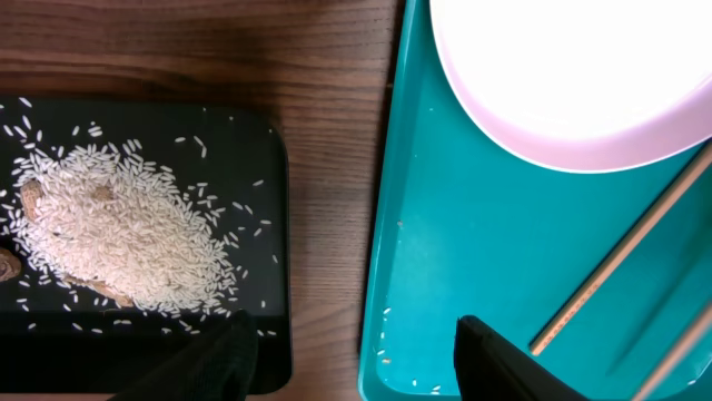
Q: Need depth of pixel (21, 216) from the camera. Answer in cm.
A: 21.1 cm
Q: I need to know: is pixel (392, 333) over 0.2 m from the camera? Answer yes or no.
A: yes
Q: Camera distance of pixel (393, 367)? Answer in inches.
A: 11.1 in
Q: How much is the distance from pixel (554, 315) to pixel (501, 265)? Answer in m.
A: 0.067 m
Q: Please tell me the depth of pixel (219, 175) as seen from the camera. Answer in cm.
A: 20.7 cm
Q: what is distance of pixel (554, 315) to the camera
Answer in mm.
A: 264 mm
